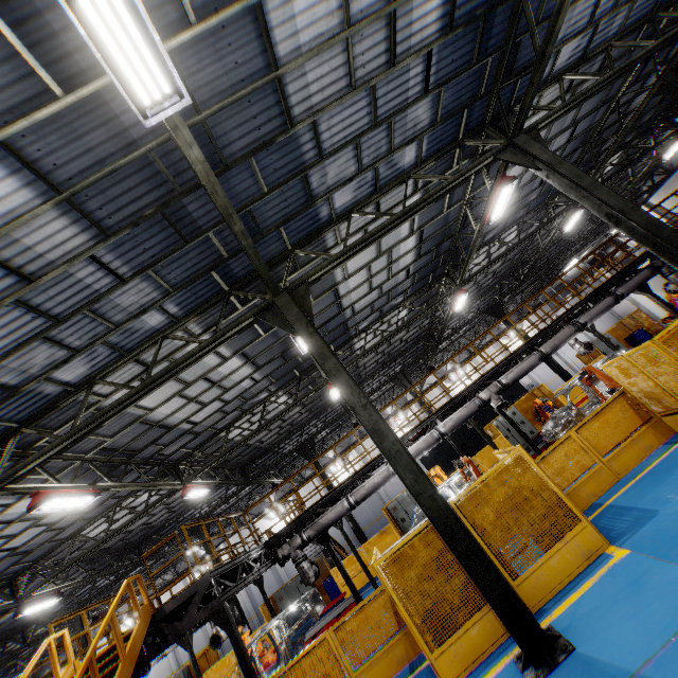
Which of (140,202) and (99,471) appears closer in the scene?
(140,202)

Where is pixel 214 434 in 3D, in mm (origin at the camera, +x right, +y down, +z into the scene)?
(-5511, 4244, 15008)

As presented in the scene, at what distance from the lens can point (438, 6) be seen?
6.27 metres

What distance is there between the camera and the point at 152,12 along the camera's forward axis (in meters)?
4.18

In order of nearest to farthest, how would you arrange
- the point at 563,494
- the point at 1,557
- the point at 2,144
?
the point at 2,144 < the point at 563,494 < the point at 1,557

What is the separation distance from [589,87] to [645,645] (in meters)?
12.6

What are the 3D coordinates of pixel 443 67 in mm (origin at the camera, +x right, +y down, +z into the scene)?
(2269, -5908, 7371)

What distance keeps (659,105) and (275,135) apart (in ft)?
69.7

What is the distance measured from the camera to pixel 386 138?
313 inches

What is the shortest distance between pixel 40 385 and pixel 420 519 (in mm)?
18942

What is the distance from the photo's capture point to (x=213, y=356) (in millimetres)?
10531

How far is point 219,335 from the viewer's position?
8.11 metres

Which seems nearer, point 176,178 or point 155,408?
point 176,178

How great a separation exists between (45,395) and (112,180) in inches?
218

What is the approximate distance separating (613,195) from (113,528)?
2320 centimetres

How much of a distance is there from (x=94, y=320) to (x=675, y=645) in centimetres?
1031

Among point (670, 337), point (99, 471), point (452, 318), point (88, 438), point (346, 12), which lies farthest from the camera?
point (452, 318)

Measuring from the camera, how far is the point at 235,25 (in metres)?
4.75

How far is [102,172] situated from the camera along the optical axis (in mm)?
5070

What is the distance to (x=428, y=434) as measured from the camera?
1242cm

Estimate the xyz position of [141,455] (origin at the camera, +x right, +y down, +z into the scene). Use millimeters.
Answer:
(-7349, 4315, 12609)

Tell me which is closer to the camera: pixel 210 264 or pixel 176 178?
pixel 176 178

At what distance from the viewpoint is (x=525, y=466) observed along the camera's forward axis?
7191mm
